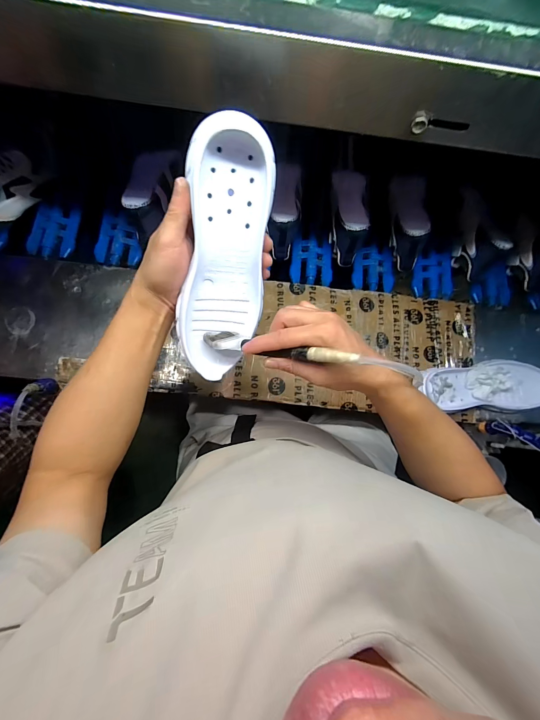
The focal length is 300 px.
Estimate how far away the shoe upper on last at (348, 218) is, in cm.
62.7
